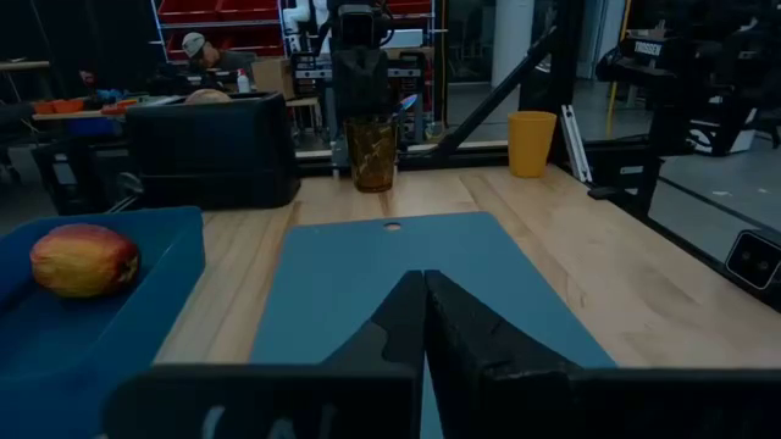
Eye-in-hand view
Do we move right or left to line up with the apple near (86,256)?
left
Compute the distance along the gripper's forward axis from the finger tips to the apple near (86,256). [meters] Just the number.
0.252
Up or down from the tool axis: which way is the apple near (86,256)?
down
